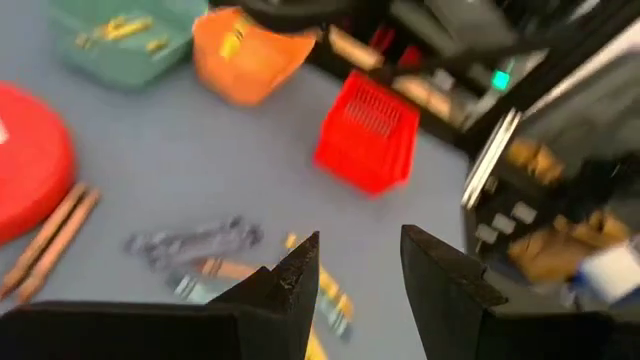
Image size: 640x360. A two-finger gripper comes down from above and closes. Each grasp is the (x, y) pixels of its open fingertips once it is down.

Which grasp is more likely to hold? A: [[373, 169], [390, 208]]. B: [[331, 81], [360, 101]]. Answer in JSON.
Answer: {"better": "A", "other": "finger_hits_object"}

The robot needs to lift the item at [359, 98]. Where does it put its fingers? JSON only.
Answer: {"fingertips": [[305, 113], [340, 136]]}

